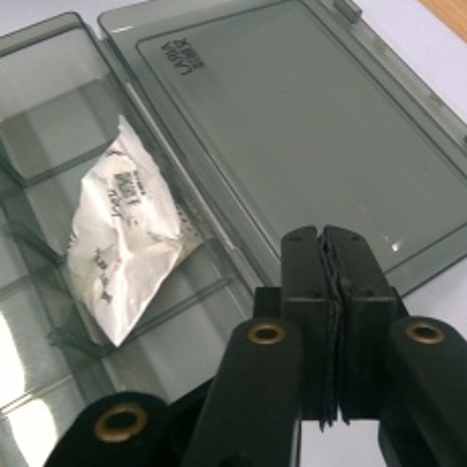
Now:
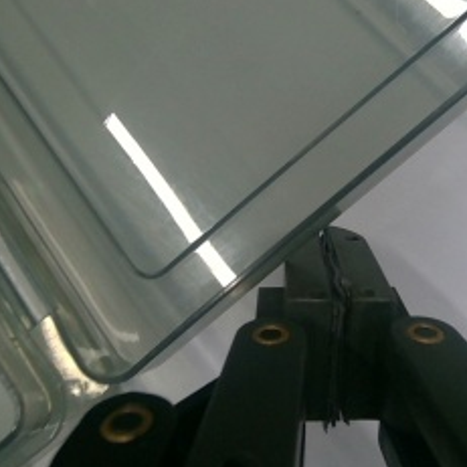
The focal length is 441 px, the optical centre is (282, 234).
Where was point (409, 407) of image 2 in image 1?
on the gripper
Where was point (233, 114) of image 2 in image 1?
[351, 217]
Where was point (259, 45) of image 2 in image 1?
[366, 179]
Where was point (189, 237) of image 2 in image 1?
hidden
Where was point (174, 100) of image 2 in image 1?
[316, 204]
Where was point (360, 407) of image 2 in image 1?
on the gripper
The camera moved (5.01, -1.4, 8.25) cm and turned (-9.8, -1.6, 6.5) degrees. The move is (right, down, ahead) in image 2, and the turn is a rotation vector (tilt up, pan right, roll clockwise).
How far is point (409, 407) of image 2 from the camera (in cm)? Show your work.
Same point in image 1: it moves with the camera, so can't triangulate
Depth: about 6.3 cm
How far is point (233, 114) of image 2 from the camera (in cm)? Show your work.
Same point in image 1: (351, 217)
Lens distortion: small
With the camera's turn undone = (351, 217) rotated by (9.8, 1.6, -6.5) degrees = (359, 131)
Disparity in x = 359 - 233 = 126 px
Pixels from centre = 359 - 282 = 77 px
Depth = (focal length * move right - pixels from centre * move ahead) / disparity = (441 * 5.01 - 77 * 8.25) / 126 = (2209.41 - 635.25) / 126 = 1574.16 / 126 = 12.5 cm
